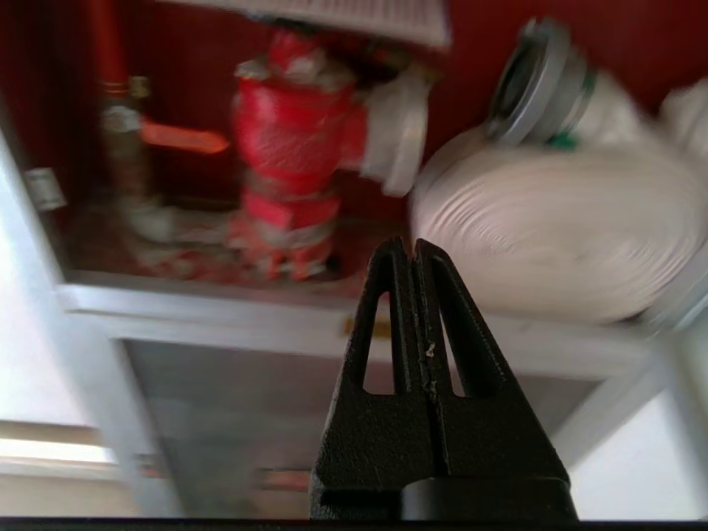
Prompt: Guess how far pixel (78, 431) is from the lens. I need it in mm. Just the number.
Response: 1139

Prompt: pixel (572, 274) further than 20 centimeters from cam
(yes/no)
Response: Yes

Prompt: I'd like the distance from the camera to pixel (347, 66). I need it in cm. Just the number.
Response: 41.3

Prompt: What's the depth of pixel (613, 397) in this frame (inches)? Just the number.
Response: 23.8

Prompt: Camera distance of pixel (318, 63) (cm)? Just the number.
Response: 38.9

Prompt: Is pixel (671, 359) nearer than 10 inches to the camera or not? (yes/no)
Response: No

